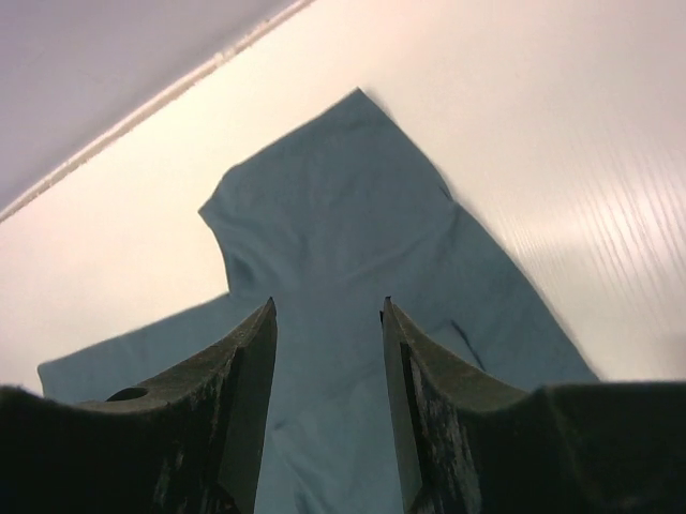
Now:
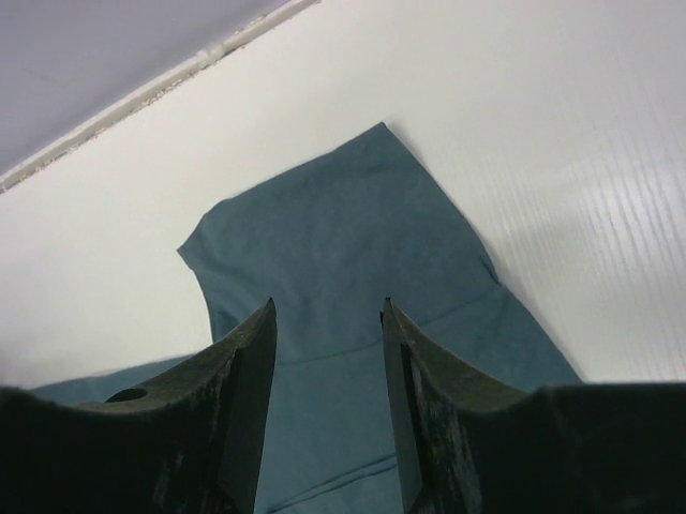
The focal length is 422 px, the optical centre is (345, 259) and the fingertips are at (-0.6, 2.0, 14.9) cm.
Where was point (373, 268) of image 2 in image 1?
[356, 205]
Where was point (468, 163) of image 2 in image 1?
[426, 112]
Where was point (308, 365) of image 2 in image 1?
[306, 293]
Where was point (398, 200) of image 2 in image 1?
[373, 148]
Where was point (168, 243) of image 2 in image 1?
[191, 204]
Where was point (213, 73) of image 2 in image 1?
[227, 69]
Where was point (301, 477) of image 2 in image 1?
[302, 393]
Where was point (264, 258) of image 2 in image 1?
[269, 208]
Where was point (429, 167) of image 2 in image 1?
[396, 119]
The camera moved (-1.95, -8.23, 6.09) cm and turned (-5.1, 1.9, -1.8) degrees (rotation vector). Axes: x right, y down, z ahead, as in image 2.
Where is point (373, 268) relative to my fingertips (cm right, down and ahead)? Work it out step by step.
Same point in image 1: (356, 205)
Lens distortion: small
Corrected for the turn = (356, 205) rotated by (5.1, -1.9, 1.8) degrees = (344, 166)
Parallax in y = 166 − 268 = -102 px
Pixels from centre = 166 − 259 = -93 px
Depth = (focal length × move down − pixels from centre × move ahead) / parallax = (422 × (-8.23) − (-93) × 6.09) / (-102) = (-3473.06 − (-566.37)) / (-102) = -2906.69 / (-102) = 28.5 cm
Right of the camera = (x − centre x) × depth / focal length = (373 − 345) × 28.5 / 422 = 1.9 cm
Down from the camera = (y − centre y) × depth / focal length = (268 − 259) × 28.5 / 422 = 0.6 cm
From the fingertips = (right, down, depth) − fingertips = (1.9, 0.6, 28.5) − (-0.6, 2.0, 14.9) = (2.5, -1.4, 13.6) cm
Would the fingertips close on that exact spot? no
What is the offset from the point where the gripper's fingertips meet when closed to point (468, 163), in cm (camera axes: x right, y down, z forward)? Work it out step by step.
Same point in image 1: (426, 112)
Lens distortion: small
Corrected for the turn = (426, 112) rotated by (5.1, -1.9, 1.8) degrees = (419, 72)
Parallax in y = 72 − 163 = -91 px
Pixels from centre = 72 − 259 = -187 px
Depth = (focal length × move down − pixels from centre × move ahead) / parallax = (422 × (-8.23) − (-187) × 6.09) / (-91) = (-3473.06 − (-1138.83)) / (-91) = -2334.23 / (-91) = 25.7 cm
Right of the camera = (x − centre x) × depth / focal length = (468 − 345) × 25.7 / 422 = 7.5 cm
Down from the camera = (y − centre y) × depth / focal length = (163 − 259) × 25.7 / 422 = -5.8 cm
From the fingertips = (right, down, depth) − fingertips = (7.5, -5.8, 25.7) − (-0.6, 2.0, 14.9) = (8.1, -7.8, 10.8) cm
Would the fingertips close on that exact spot? no
